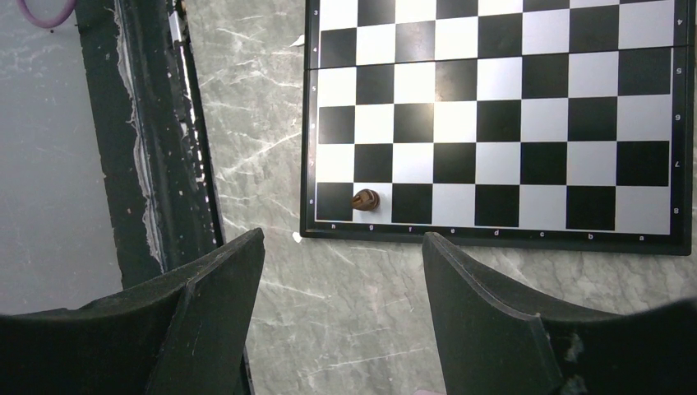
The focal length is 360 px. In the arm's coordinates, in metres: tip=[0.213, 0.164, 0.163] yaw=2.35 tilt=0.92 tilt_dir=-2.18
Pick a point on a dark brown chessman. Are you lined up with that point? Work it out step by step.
Dark brown chessman: pixel (366, 199)
Where the gripper would land, going straight down: (389, 223)
Error right in the image ≈ -0.011 m
Error up in the image ≈ 0.019 m
Image right, in the arm's axes = (cos(yaw), sin(yaw)) = (cos(2.35), sin(2.35)) = (-0.703, 0.711)
Image up, in the arm's axes = (-sin(yaw), cos(yaw)) = (-0.711, -0.703)
Move = error right × image right + error up × image up = -0.011 × (-0.703, 0.711) + 0.019 × (-0.711, -0.703) = (-0.006, -0.021) m
New position = tip + move = (0.213, 0.164) + (-0.006, -0.021) = (0.207, 0.143) m
Length of the move = √((-0.006)² + (-0.021)²) = 0.022 m
Lined up (within 0.02 m)? 0.022 ≥ 0.02, so no
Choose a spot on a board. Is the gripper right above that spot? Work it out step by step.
Board: pixel (497, 110)
Where the gripper would land, going straight down: (389, 223)
Error right in the image ≈ 0.081 m
Error up in the image ≈ 0.085 m
Image right, in the arm's axes = (cos(yaw), sin(yaw)) = (cos(2.35), sin(2.35)) = (-0.703, 0.711)
Image up, in the arm's axes = (-sin(yaw), cos(yaw)) = (-0.711, -0.703)
Move = error right × image right + error up × image up = 0.081 × (-0.703, 0.711) + 0.085 × (-0.711, -0.703) = (-0.117, -0.002) m
New position = tip + move = (0.213, 0.164) + (-0.117, -0.002) = (0.096, 0.162) m
Length of the move = √((-0.117)² + (-0.002)²) = 0.117 m
Lined up (within 0.02 m)? 0.117 ≥ 0.02, so no
